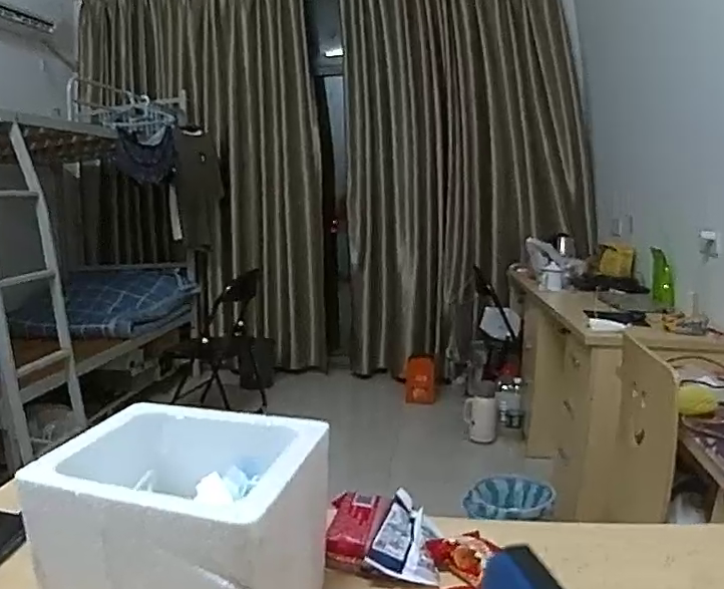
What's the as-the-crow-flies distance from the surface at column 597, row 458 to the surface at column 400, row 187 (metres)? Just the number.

2.31

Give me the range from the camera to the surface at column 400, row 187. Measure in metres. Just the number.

3.66

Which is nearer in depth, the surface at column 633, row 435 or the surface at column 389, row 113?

surface at column 633, row 435

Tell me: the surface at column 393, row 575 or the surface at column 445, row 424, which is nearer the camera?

surface at column 393, row 575

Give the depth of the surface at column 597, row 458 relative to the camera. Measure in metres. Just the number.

1.68

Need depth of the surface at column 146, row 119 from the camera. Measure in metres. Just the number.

2.93

